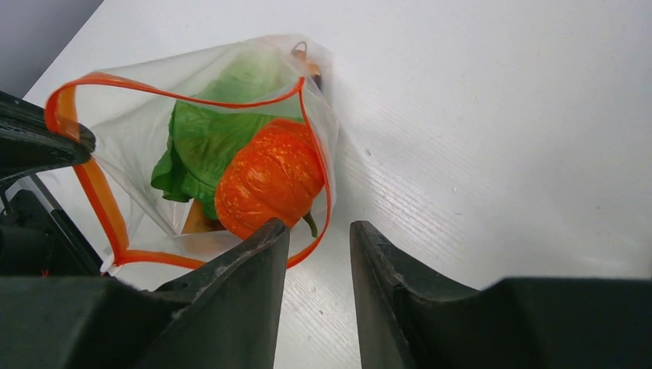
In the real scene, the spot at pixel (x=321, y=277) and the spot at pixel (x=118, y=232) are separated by 19.4 centimeters, point to point.
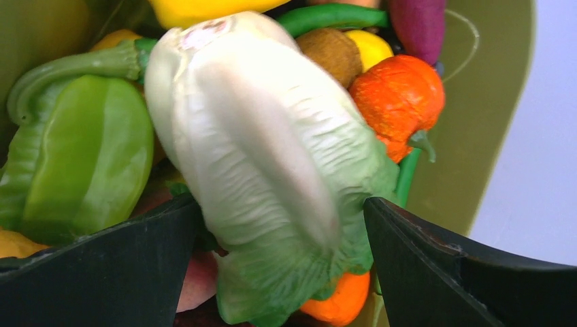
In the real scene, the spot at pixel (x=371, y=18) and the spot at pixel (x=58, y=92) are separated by 21.6 centimeters, point to point.
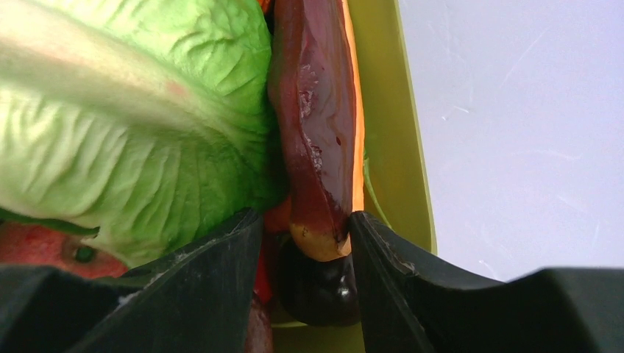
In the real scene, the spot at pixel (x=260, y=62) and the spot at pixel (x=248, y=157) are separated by 3.9 centimeters, point to point.
